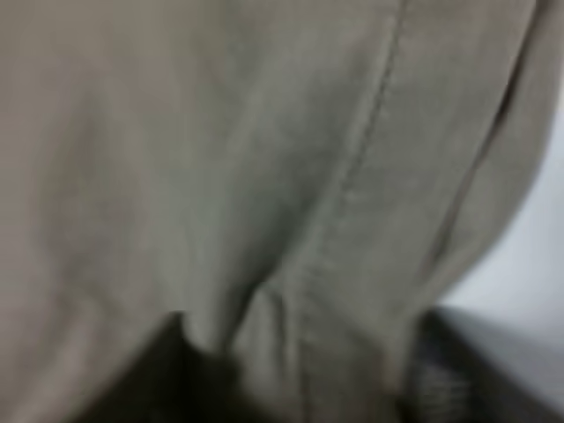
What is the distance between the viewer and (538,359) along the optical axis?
0.114m

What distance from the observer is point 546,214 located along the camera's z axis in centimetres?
10.7

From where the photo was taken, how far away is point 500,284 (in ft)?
0.364
